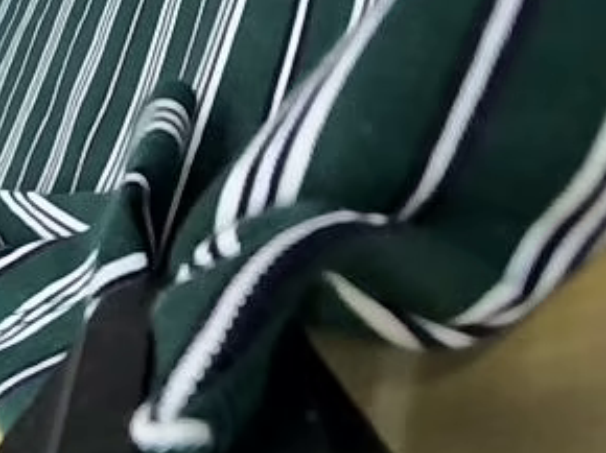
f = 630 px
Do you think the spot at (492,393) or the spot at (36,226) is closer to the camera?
The spot at (492,393).

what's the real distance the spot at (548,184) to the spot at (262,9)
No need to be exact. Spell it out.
Nine centimetres.

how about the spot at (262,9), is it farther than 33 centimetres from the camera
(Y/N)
N.

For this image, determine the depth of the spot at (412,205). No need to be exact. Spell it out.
Nine centimetres.

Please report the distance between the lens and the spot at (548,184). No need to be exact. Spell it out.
Nine centimetres.

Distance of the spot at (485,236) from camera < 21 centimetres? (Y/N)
Y.

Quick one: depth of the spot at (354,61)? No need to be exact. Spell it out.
Nine centimetres.

